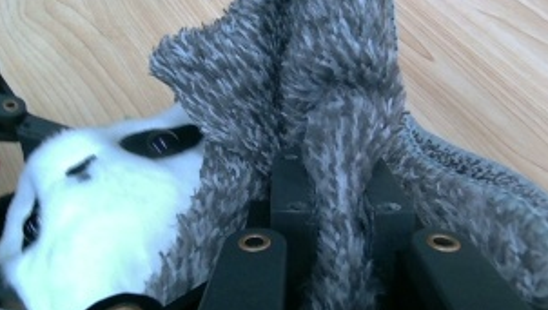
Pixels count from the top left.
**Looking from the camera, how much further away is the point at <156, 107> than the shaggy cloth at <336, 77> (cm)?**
15.1 centimetres farther.

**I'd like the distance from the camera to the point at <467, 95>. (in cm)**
Close to 21.4 centimetres.

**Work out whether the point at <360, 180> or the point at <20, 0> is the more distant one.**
I'd go with the point at <20, 0>.

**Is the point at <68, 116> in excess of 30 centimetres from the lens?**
no

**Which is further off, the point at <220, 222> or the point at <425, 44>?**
Farther: the point at <425, 44>

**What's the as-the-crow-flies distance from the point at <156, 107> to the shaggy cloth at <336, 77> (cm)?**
17.4 centimetres or so.

